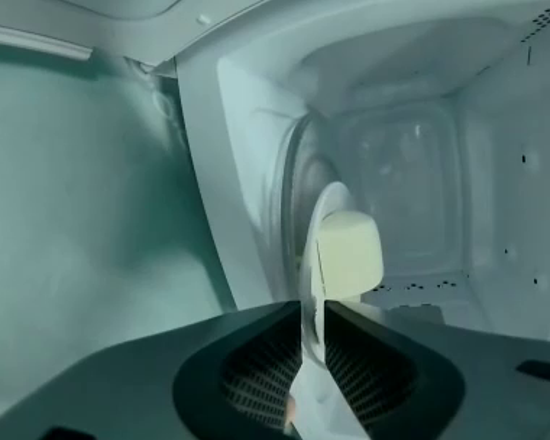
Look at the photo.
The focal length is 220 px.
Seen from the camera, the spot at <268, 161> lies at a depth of 12 centimetres.
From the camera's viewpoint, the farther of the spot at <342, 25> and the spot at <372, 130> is the spot at <372, 130>.
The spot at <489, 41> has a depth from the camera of 7 centimetres.
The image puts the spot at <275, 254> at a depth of 13 centimetres.
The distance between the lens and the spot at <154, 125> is 11 centimetres.
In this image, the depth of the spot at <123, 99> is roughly 10 centimetres.
